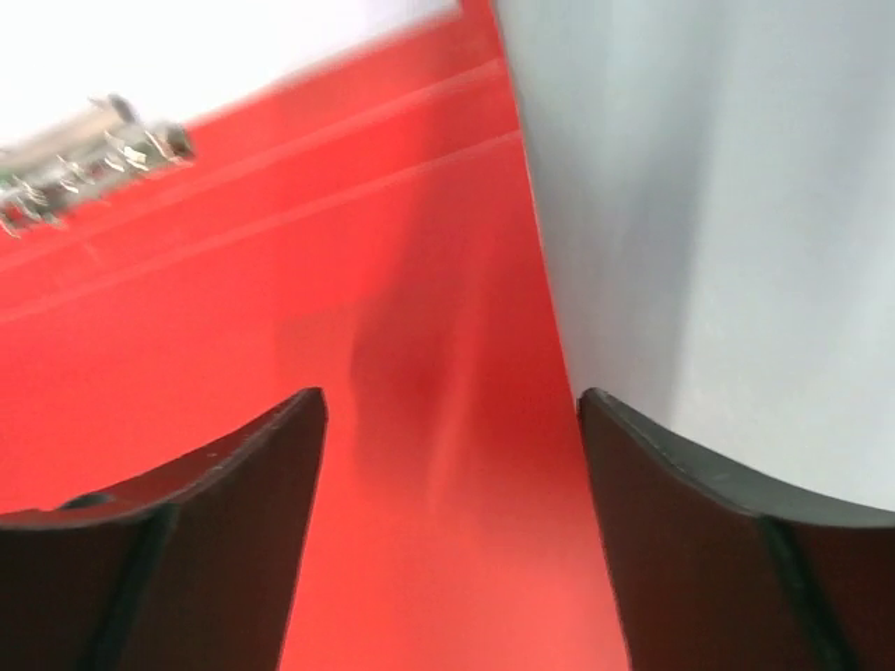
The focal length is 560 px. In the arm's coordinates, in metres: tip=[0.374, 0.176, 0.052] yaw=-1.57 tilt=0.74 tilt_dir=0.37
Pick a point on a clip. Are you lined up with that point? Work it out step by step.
Clip: at (84, 147)
Going straight down, the gripper lands at: (477, 348)
Error right in the picture ≈ -0.154 m
Error up in the picture ≈ 0.069 m
Picture right, in the arm's axes = (cos(yaw), sin(yaw)) = (cos(-1.57), sin(-1.57)) = (0.001, -1.000)
Picture up, in the arm's axes = (-sin(yaw), cos(yaw)) = (1.000, 0.001)
Move = error right · picture right + error up · picture up = -0.154 · (0.001, -1.000) + 0.069 · (1.000, 0.001) = (0.069, 0.154) m
Target = tip + move = (0.374, 0.176) + (0.069, 0.154) = (0.443, 0.330) m
Length of the move = √(0.069² + 0.154²) = 0.169 m
Lined up (within 0.02 m)? 0.169 ≥ 0.02, so no
